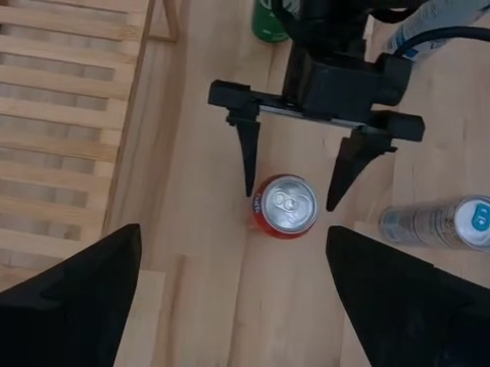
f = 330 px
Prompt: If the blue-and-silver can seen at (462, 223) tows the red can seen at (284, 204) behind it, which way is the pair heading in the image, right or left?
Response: right

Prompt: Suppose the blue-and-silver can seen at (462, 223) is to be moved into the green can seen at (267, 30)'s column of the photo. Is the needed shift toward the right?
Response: no

